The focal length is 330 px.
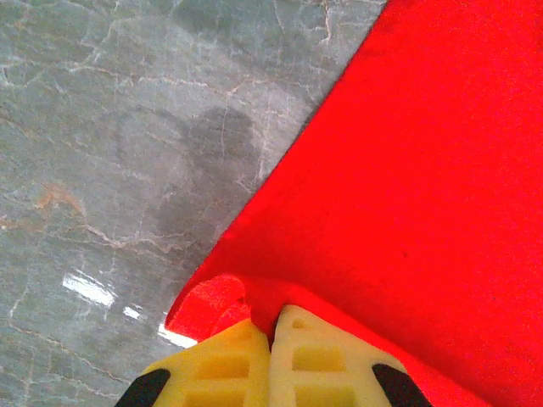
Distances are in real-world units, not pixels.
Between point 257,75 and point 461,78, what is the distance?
9.5 centimetres

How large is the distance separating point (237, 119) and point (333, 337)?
0.10 m

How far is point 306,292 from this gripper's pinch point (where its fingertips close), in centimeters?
7.3

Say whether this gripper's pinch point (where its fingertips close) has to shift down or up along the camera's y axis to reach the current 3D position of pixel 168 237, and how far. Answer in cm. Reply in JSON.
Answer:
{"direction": "up", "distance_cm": 1.9}

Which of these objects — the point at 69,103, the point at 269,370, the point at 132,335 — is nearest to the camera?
the point at 269,370

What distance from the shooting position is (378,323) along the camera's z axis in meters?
0.17

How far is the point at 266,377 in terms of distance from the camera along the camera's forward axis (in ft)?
0.20

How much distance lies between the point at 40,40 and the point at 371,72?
137mm

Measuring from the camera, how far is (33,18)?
5.02 inches

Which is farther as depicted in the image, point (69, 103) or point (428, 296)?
point (428, 296)

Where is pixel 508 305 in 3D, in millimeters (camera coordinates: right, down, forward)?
(130, 55, 178)

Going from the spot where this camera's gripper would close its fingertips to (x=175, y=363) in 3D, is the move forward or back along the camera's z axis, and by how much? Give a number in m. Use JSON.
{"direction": "back", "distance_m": 0.027}

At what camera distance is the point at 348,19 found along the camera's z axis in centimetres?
14.5

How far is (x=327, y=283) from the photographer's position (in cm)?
16.5

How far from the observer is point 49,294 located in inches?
5.85

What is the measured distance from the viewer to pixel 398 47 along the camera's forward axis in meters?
0.15

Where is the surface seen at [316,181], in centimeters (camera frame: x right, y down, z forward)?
(2.3, -1.1, 15.6)

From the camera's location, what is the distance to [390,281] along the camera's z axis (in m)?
0.17

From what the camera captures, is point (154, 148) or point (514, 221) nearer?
point (154, 148)

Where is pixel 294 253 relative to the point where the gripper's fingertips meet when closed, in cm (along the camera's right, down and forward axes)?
(1.2, -1.1, 6.7)

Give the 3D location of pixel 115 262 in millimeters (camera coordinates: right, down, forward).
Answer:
(-69, 26, 150)

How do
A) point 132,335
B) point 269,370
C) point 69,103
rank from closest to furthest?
point 269,370, point 69,103, point 132,335

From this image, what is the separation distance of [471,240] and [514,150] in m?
0.05

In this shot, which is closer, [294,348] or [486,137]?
[294,348]

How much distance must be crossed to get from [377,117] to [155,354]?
0.510 feet

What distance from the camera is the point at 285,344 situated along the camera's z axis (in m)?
0.07

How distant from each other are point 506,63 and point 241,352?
17.4 centimetres
